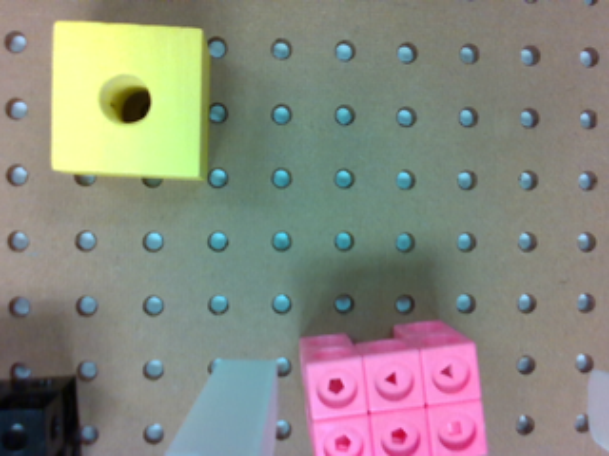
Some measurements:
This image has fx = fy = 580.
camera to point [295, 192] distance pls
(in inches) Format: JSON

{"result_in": 9.2}

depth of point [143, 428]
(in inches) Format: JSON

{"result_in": 9.2}

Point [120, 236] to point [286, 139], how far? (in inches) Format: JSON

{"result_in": 3.0}

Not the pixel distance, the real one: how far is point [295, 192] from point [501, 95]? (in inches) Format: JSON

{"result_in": 3.7}

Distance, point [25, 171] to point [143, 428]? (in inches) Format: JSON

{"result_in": 4.4}

